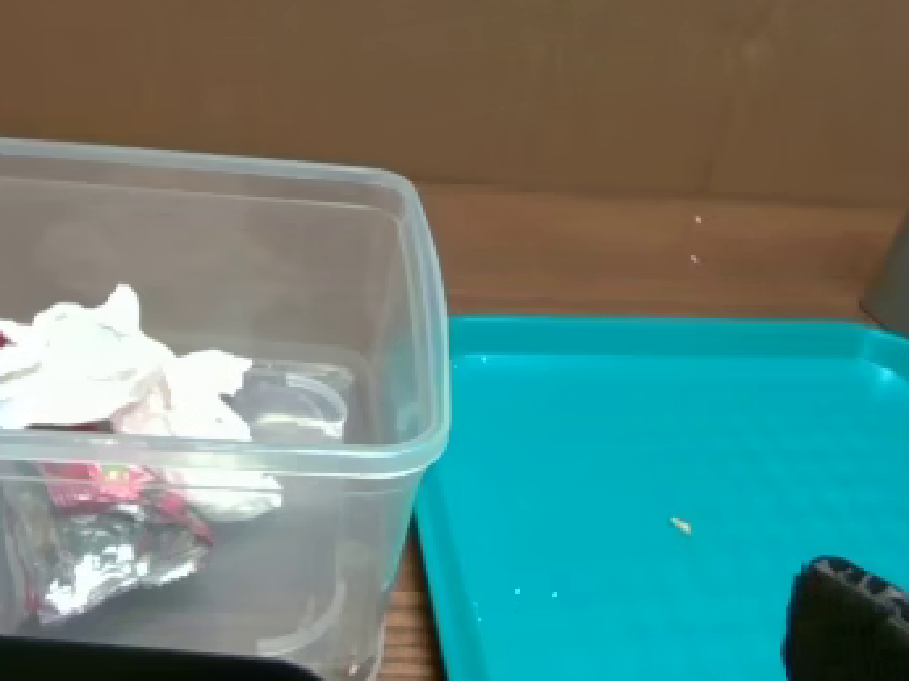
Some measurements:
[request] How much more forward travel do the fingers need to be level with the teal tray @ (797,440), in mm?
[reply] 256
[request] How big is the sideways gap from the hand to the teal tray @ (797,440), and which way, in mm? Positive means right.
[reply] 194
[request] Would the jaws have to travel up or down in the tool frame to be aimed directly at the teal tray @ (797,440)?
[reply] down
